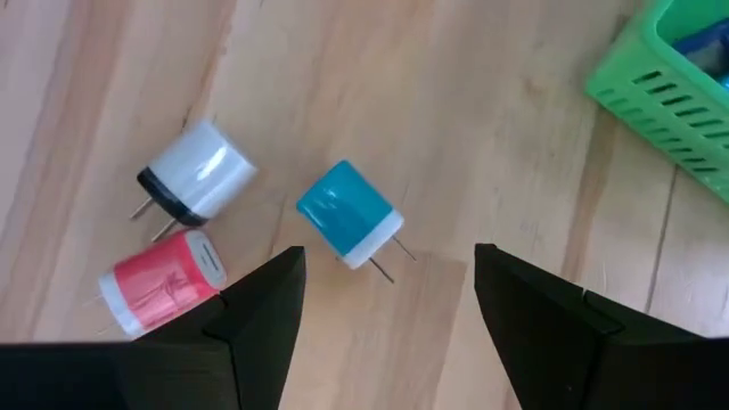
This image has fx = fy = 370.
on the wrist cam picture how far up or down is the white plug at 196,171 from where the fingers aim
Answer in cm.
1.6 up
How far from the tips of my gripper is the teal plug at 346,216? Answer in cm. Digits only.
4.0
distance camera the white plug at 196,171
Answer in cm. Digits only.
14.3
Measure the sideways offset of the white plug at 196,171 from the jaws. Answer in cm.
7.5 to the left
